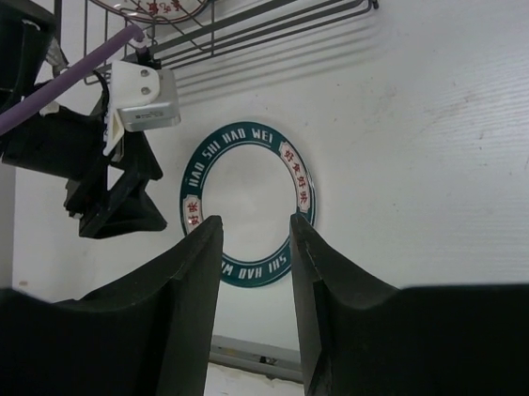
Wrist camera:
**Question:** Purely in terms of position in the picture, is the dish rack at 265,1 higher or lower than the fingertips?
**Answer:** higher

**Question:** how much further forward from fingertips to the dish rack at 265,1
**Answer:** 14.0 inches

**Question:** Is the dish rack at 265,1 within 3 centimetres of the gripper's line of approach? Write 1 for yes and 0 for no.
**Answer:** 0

